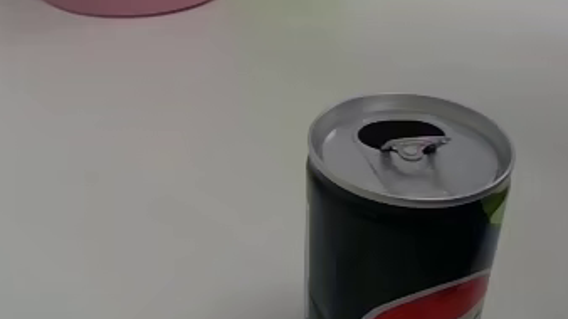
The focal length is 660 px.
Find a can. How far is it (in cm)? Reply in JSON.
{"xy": [404, 224], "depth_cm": 15.1}
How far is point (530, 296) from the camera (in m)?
0.267
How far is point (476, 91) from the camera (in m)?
0.420
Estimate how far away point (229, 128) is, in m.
0.369
